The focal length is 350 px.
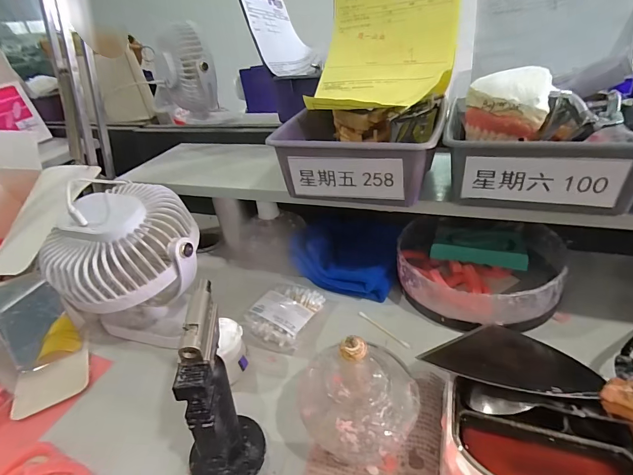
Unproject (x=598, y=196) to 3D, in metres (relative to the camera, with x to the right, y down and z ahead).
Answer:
(0.227, -0.033, 0.281)

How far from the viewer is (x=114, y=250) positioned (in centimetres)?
32.6

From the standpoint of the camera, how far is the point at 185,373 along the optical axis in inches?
8.39

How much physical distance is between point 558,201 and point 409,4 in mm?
296

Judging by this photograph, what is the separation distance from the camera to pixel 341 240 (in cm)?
54.1

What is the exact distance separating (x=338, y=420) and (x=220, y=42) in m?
0.953

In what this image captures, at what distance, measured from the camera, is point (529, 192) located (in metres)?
0.298

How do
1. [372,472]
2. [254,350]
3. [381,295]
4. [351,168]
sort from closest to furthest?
[372,472], [351,168], [254,350], [381,295]

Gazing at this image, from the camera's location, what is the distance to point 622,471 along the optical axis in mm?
220

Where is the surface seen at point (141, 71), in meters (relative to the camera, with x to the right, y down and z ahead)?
(-0.410, -0.389, 0.821)

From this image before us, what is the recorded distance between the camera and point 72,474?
29.2cm

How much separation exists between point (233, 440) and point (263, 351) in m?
0.114

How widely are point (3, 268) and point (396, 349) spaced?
0.470 metres

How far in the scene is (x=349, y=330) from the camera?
393 mm

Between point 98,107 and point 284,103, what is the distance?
0.295 meters

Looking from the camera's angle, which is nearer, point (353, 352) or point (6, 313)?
point (353, 352)

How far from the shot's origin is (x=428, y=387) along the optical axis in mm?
319

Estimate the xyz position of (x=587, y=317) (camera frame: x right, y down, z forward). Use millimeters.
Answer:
(296, 87, 382)

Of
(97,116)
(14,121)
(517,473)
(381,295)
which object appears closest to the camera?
(517,473)

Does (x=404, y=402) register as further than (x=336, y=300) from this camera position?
No

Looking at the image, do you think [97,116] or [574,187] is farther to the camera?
[97,116]

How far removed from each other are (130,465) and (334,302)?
251mm

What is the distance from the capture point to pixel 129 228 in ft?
1.114
